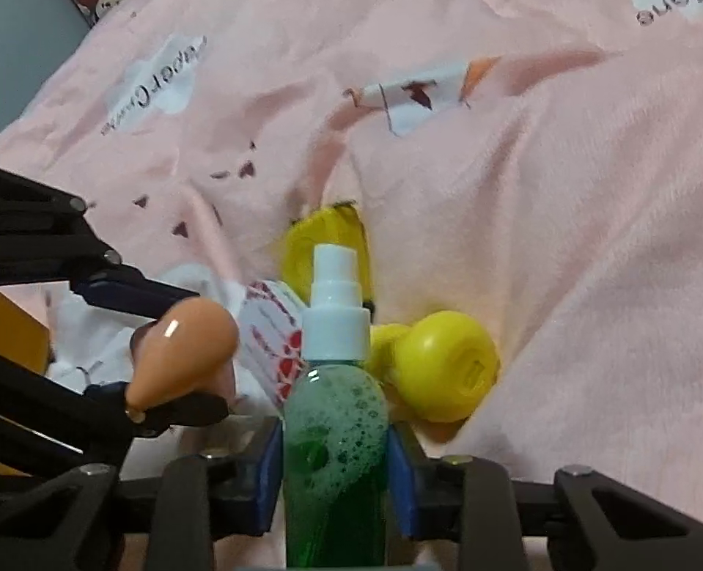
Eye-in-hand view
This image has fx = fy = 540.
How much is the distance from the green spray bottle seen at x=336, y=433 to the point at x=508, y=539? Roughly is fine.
Approximately 68 millimeters.
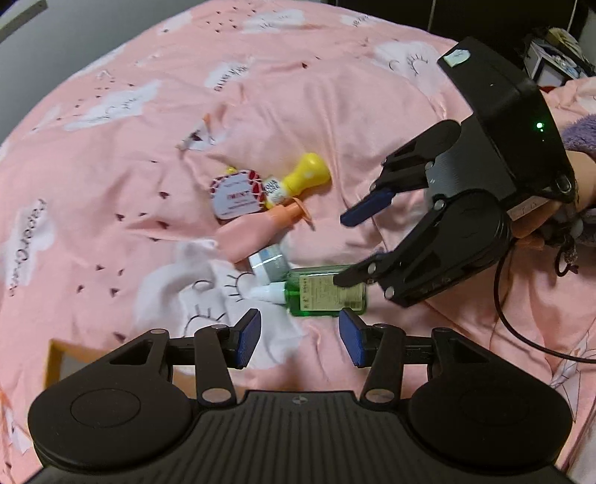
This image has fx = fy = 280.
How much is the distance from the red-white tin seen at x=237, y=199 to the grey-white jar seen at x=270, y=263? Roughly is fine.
Approximately 77 millimeters.
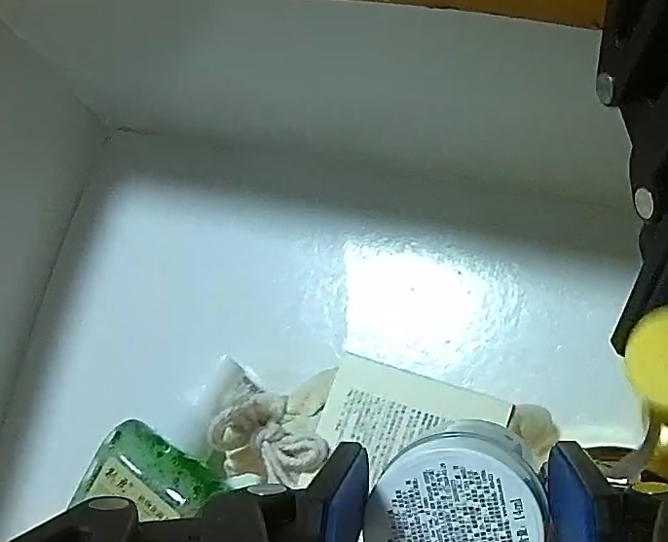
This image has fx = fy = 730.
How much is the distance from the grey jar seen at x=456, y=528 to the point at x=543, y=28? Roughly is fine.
Approximately 120 millimeters.
